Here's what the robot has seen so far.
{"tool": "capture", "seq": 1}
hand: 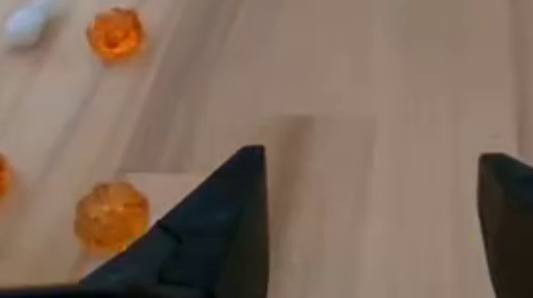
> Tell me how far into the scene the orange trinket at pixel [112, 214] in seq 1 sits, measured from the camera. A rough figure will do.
21 cm
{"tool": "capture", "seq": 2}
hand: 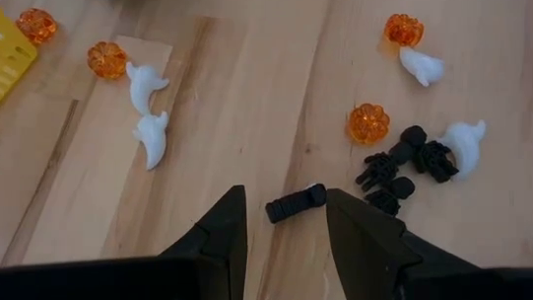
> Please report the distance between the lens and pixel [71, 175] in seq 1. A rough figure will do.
24 cm
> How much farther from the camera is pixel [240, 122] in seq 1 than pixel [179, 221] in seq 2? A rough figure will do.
5 cm
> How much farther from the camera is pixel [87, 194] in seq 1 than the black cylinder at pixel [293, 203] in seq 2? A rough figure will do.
5 cm
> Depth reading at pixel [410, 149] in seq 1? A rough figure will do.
21 cm
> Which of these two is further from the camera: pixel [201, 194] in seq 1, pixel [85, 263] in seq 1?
Pixel [85, 263] in seq 1
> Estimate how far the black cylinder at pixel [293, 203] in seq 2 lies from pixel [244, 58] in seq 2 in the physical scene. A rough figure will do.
10 cm
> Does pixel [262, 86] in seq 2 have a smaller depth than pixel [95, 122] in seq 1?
Yes
